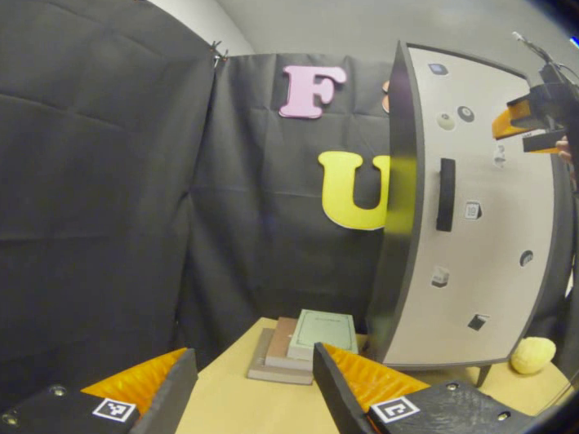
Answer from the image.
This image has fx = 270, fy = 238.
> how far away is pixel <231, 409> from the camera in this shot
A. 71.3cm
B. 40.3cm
B
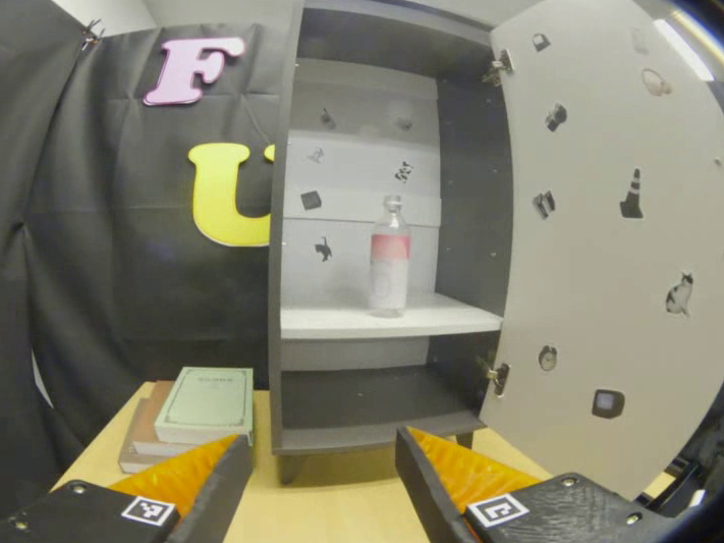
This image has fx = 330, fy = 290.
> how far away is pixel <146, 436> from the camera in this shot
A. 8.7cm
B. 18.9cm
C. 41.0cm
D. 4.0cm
C
